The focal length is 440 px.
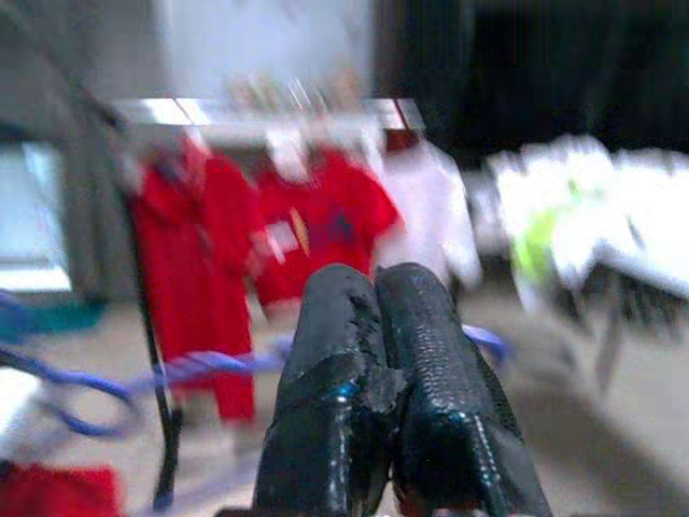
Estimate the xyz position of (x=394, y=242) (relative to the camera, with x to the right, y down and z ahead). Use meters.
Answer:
(0.118, -0.026, 1.022)

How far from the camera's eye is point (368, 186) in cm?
89.8

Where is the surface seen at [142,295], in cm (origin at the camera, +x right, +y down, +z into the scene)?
(-45.4, 9.3, 96.7)

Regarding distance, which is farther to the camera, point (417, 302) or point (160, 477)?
point (160, 477)

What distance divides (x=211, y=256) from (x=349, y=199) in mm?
313

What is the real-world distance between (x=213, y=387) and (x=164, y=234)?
1.171 feet

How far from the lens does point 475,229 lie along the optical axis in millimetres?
926

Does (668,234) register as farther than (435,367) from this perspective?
Yes

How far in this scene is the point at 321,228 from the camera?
0.964m

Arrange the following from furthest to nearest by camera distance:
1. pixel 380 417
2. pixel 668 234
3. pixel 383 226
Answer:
pixel 383 226, pixel 668 234, pixel 380 417

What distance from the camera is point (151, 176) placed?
942 mm

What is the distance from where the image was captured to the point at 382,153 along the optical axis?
103.7cm

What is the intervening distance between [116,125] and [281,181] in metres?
0.361

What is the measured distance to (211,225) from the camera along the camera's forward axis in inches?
34.97

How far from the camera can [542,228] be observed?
0.717m

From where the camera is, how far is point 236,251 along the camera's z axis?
0.871 m

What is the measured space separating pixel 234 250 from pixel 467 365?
0.846 metres

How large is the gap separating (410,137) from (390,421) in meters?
1.007

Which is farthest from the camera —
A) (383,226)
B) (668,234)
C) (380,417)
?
(383,226)

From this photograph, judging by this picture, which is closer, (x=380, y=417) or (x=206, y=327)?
(x=380, y=417)

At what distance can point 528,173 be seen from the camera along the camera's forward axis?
865mm

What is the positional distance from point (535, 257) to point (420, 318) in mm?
706

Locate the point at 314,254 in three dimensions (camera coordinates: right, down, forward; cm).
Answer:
(-6.7, 0.2, 97.4)
